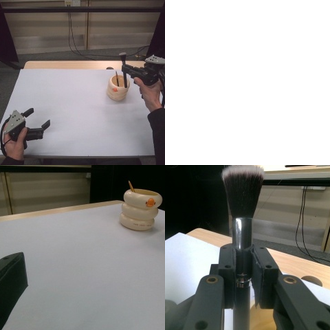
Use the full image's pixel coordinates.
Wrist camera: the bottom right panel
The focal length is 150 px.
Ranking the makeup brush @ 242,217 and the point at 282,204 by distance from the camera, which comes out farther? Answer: the point at 282,204
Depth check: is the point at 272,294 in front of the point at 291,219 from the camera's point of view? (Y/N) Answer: Y
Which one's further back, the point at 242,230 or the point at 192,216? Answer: the point at 192,216
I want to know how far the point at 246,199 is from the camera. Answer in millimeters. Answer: 75 mm
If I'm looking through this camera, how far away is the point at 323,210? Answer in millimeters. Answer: 1319 mm
